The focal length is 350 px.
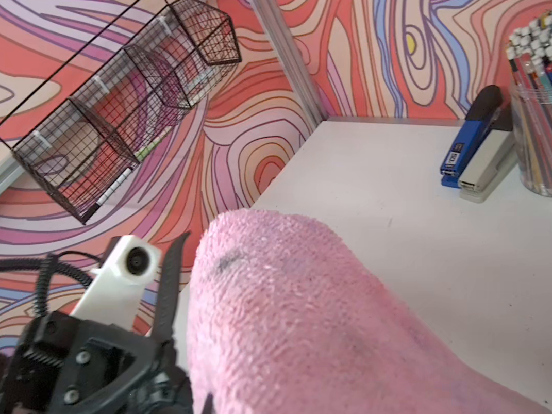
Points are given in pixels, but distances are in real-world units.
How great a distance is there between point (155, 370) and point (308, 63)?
75.1 cm

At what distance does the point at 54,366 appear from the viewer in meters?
0.22

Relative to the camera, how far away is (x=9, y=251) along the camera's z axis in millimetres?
547

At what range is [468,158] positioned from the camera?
1.768 feet

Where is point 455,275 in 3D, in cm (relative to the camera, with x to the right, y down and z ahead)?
(22.3, 8.1, 46.7)

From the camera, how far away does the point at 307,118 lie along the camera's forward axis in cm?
88.6

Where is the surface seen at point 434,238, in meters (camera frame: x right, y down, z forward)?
(0.217, 0.042, 0.515)

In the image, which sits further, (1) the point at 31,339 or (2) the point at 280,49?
(2) the point at 280,49

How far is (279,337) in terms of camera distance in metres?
0.09

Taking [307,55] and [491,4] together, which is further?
[307,55]

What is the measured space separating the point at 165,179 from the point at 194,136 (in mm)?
104

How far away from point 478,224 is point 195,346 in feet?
1.63

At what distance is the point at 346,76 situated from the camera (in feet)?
2.50

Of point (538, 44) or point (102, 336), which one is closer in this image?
point (102, 336)

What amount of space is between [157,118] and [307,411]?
0.63m

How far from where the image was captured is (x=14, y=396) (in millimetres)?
196

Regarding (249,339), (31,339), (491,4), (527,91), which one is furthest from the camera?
(491,4)

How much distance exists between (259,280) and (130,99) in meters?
0.60

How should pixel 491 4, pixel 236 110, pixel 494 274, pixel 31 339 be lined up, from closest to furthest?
pixel 31 339 → pixel 494 274 → pixel 491 4 → pixel 236 110

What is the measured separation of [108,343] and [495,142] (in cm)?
53.0

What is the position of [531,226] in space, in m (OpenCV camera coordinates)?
(0.308, 0.023, 0.464)

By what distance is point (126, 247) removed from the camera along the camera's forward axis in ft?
0.87

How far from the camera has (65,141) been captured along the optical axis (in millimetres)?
546
